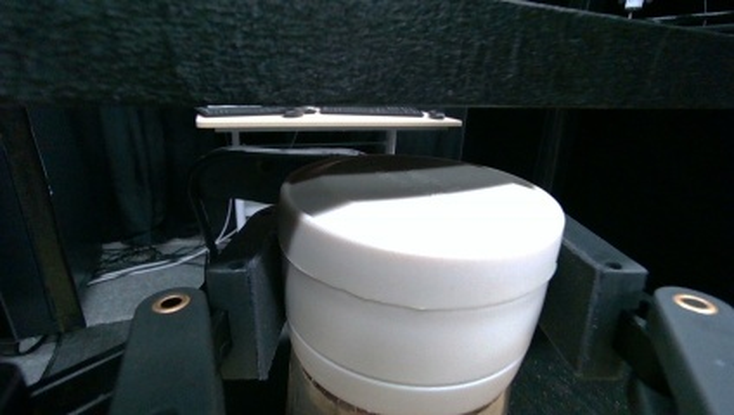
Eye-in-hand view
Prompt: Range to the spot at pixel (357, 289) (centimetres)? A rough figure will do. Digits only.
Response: 6

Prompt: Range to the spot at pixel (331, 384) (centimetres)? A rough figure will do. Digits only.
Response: 7

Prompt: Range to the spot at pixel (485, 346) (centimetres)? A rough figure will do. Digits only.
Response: 7

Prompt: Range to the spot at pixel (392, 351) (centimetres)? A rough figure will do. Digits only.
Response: 7

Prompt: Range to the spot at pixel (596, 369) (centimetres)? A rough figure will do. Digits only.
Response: 8

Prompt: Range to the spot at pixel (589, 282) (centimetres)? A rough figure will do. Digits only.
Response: 7

